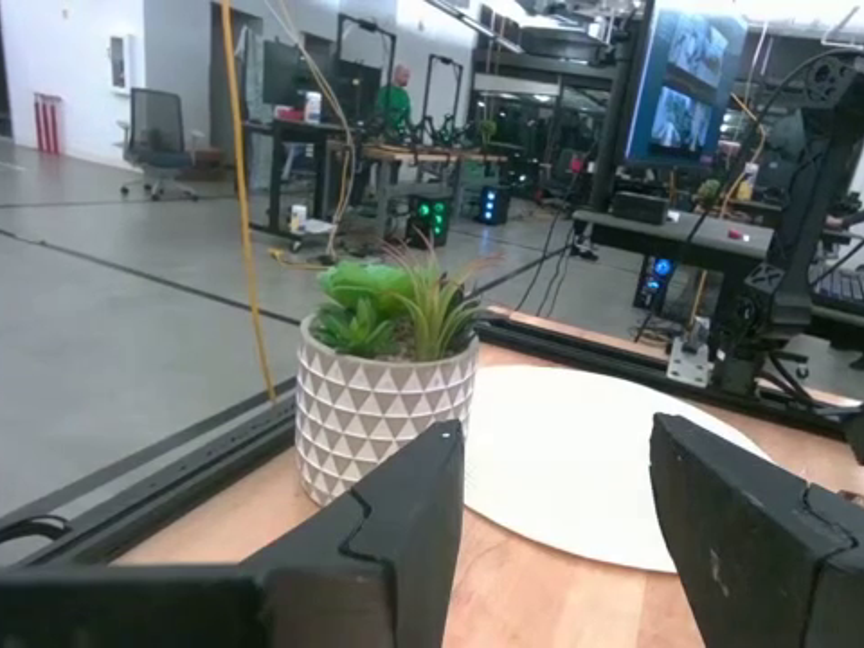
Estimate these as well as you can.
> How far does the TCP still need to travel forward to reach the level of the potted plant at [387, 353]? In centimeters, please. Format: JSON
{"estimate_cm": 28.3}
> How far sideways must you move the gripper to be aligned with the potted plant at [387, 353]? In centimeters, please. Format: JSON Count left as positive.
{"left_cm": 8.8}
